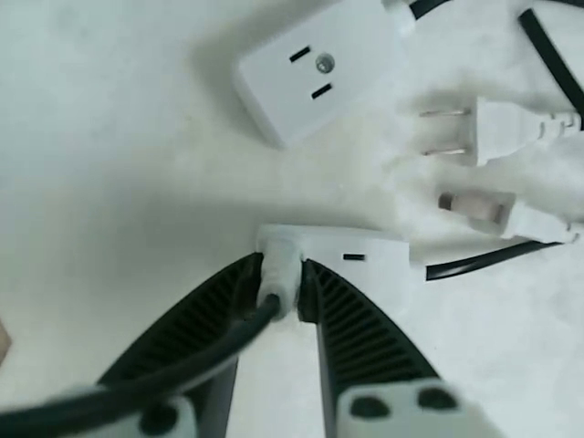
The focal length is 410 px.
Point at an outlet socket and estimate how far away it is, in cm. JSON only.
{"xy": [315, 67], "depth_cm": 12.0}
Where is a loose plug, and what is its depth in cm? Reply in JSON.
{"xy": [512, 128], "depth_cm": 12.9}
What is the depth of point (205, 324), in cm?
10.2
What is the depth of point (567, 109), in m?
0.135
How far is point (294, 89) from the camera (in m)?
0.120
